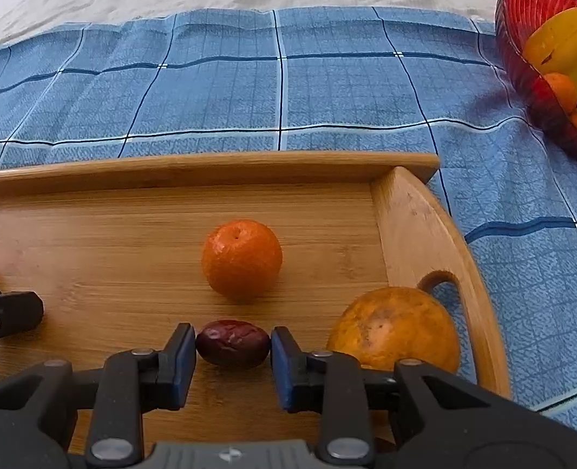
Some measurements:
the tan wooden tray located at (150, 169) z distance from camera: 22.6 centimetres
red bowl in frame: YES
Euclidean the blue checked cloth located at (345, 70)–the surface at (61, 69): 27.3 centimetres
